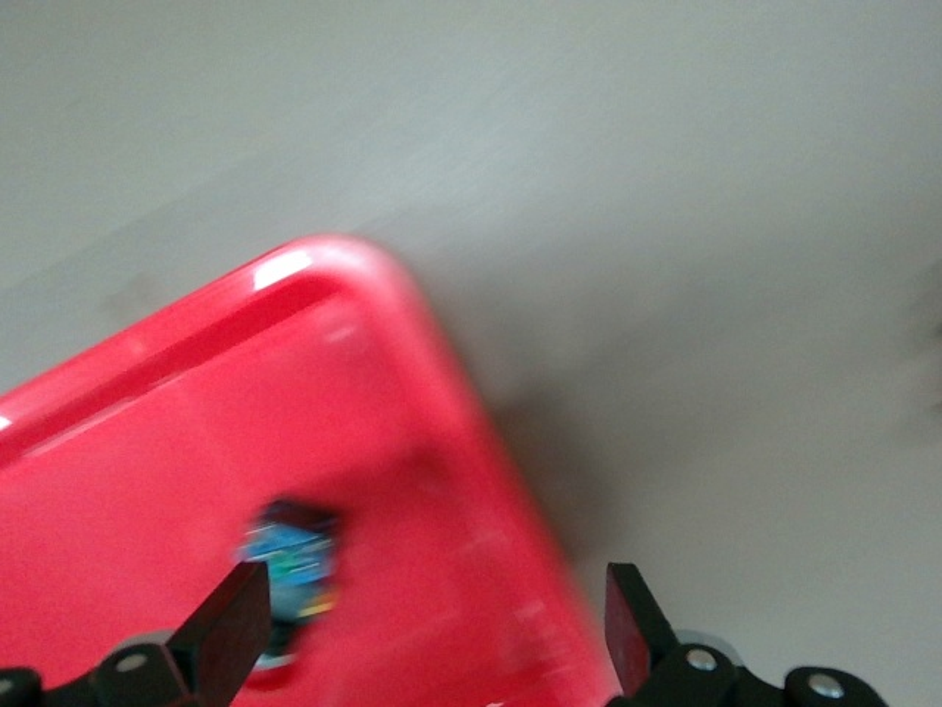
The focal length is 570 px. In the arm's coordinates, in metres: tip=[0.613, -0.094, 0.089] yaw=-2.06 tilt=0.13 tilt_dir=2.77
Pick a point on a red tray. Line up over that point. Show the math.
Red tray: pixel (302, 376)
Where the gripper would land: (449, 447)
Offset right in the picture: about -0.065 m
Offset up in the picture: about 0.035 m
Picture right, in the arm's axes = (cos(yaw), sin(yaw)) = (cos(-2.06), sin(-2.06)) = (-0.470, -0.883)
Picture up, in the arm's axes = (-sin(yaw), cos(yaw)) = (0.883, -0.470)
Move = offset right * picture right + offset up * picture up = -0.065 * (-0.470, -0.883) + 0.035 * (0.883, -0.470) = (0.061, 0.041) m
Target = tip + move = (0.613, -0.094) + (0.061, 0.041) = (0.674, -0.053) m
Length of the move = sqrt(0.061^2 + 0.041^2) = 0.073 m
Lined up before moving (within 0.02 m)? 0.073 >= 0.02, so no
